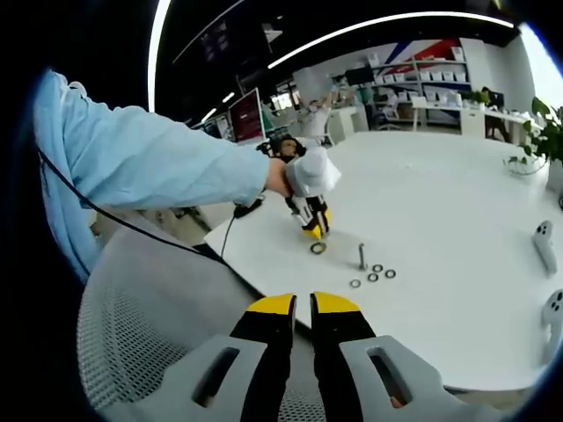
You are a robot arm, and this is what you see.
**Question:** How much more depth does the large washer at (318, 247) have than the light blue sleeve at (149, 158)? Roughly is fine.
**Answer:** 22 centimeters

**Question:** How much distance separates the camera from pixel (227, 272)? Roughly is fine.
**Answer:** 39 centimeters

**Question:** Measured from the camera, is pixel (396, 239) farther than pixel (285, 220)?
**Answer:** no

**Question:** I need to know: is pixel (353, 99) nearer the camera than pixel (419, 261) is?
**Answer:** no

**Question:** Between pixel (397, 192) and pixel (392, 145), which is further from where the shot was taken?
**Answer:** pixel (392, 145)

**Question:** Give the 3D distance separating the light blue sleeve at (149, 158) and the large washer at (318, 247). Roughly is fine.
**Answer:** 35 centimeters

